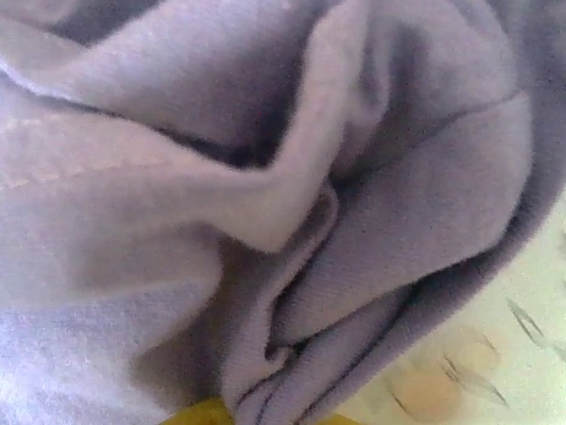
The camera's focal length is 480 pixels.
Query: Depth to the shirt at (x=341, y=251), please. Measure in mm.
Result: approximately 80 mm
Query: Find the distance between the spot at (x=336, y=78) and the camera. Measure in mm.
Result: approximately 70 mm
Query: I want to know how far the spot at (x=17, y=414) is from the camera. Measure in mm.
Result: approximately 91 mm
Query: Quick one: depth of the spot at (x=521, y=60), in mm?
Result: approximately 87 mm
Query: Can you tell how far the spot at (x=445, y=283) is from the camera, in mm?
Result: approximately 83 mm
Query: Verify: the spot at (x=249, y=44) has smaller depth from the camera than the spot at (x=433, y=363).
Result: yes
